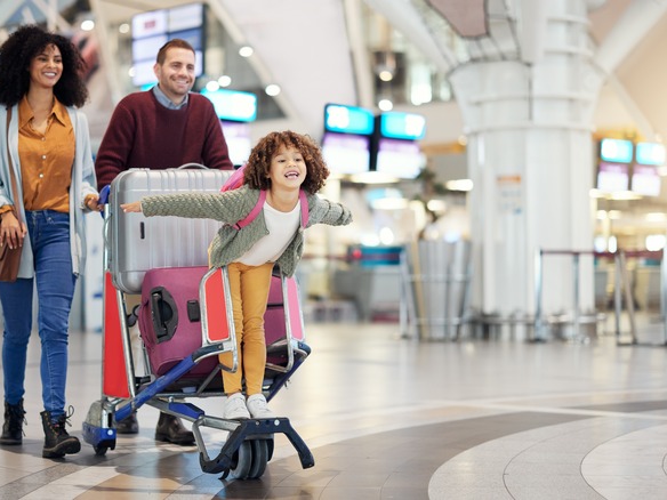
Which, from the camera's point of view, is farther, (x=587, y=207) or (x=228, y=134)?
(x=228, y=134)

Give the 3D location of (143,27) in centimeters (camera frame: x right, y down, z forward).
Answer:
(-413, -482, 2511)

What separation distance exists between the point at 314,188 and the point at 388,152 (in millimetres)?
16237

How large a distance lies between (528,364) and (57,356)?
5.70m

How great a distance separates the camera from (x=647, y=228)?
96.6 ft

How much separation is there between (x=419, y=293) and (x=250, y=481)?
9928mm

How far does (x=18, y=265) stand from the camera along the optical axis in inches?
185

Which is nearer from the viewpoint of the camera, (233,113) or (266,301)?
(266,301)

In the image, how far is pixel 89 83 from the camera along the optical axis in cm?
2864

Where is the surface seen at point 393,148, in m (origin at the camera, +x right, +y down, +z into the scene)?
(1.05, -1.77, 20.46)

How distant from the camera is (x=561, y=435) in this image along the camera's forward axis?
17.1 ft

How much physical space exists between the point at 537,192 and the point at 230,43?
29.0 m

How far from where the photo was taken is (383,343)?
13.3 metres

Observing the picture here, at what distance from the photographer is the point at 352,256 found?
939 inches

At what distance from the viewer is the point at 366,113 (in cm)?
1980

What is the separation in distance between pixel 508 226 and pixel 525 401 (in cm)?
667

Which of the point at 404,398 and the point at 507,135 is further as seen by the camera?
the point at 507,135

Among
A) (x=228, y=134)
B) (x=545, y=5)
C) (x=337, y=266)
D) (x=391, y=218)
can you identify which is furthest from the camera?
(x=391, y=218)

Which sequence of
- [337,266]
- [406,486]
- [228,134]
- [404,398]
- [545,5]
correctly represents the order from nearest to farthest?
[406,486] < [404,398] < [545,5] < [228,134] < [337,266]

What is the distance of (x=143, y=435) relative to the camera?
5.34 meters

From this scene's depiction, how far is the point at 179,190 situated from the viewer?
178 inches

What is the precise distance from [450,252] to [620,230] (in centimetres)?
1687

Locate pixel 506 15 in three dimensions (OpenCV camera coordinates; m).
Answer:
(1.90, -2.57, 12.83)
